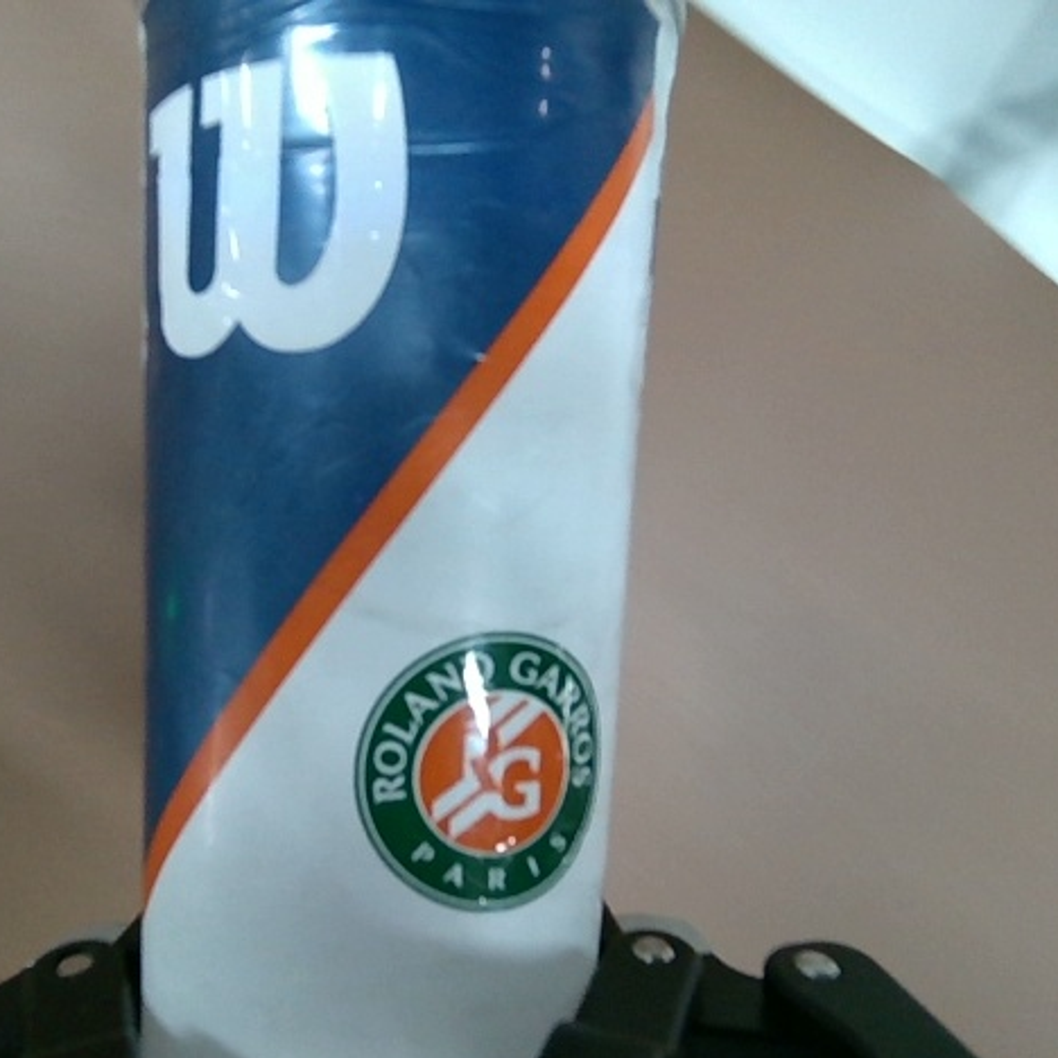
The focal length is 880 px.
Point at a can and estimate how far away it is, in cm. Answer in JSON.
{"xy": [405, 191], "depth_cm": 9.4}
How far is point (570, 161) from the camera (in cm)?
9.7
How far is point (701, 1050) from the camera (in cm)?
10.3
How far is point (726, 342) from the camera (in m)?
0.374
